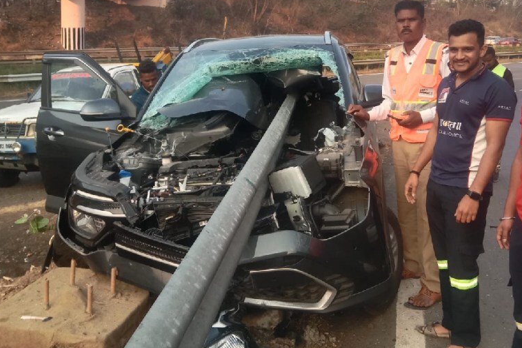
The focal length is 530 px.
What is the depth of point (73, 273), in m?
3.13
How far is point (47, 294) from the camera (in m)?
2.95
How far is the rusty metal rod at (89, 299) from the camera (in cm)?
284.6
